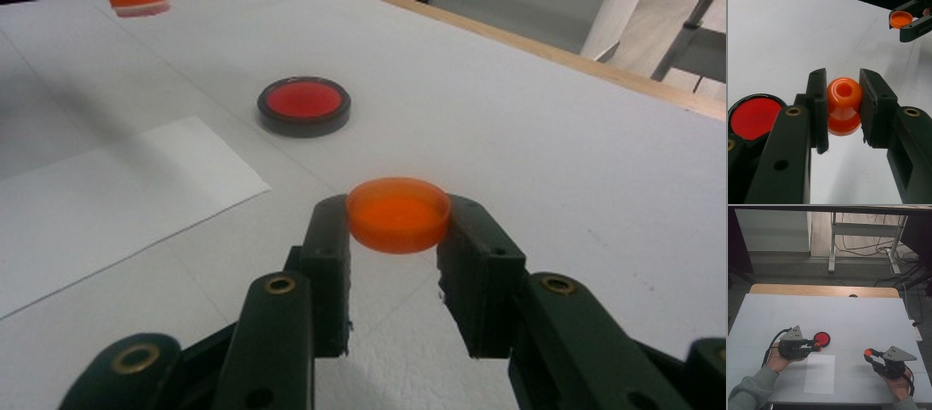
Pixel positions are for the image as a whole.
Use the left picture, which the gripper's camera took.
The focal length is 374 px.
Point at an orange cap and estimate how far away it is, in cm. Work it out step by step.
Position in the image: (398, 212)
Edge pixels: (348, 216), (450, 216)
Apparent size = 450 - 348 = 102 px
Actual size ≈ 2.3 cm
Distance = focal length · actual size / apparent size = 374 · 2.3 / 102 = 8.4 cm
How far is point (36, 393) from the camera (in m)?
0.14
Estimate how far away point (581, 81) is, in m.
0.35
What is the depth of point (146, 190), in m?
0.22
